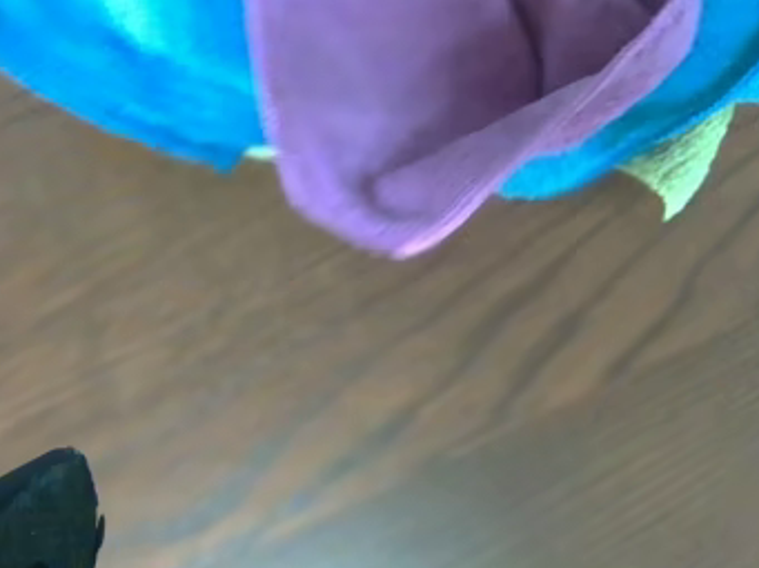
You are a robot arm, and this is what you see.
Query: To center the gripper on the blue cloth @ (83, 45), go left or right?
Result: left
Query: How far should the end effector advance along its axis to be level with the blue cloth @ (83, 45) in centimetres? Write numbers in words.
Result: eighteen centimetres
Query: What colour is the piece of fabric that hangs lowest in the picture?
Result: Purple
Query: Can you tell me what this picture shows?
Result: A blurry close-up shows purple, blue and light green cloths bunched together at the top of a brown wood-grain surface, with a dark gripper tip in the bottom left corner.
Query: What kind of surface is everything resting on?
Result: A brown wood-grain surface
